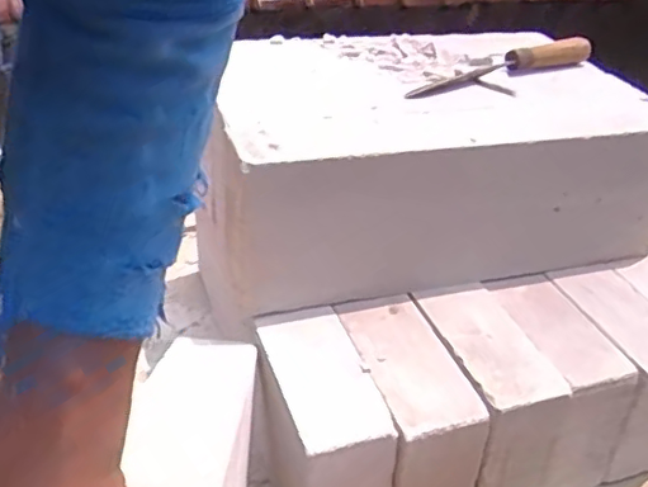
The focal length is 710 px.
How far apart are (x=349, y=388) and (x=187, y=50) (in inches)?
20.59

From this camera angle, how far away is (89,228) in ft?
1.02

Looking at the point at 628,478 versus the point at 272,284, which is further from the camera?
the point at 628,478

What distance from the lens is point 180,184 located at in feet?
1.11

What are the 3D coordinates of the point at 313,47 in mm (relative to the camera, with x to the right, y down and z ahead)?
(-15, -293, 1067)

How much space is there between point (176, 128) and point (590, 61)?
0.91 m

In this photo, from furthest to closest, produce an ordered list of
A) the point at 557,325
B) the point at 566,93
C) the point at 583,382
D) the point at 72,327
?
the point at 566,93 > the point at 557,325 > the point at 583,382 > the point at 72,327

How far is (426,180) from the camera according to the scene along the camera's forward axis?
86.1cm

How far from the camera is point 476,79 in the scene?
3.259ft

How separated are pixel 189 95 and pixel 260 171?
42.0 cm

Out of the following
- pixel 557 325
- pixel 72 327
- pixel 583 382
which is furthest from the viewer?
pixel 557 325

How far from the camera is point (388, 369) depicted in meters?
0.80

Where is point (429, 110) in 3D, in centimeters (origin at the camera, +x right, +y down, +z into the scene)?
(13.0, -16.4, 88.0)

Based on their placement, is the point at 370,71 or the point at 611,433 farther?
the point at 370,71

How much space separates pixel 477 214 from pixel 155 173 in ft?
2.09

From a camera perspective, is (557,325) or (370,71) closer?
(557,325)

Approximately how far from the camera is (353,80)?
97.8cm

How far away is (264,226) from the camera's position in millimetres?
798

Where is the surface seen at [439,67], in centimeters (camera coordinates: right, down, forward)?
(16.7, -25.5, 102.9)

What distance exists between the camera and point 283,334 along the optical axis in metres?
0.83

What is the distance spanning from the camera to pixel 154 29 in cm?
30.5

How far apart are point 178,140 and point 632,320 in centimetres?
72.8

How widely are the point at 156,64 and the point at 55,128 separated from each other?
0.05m
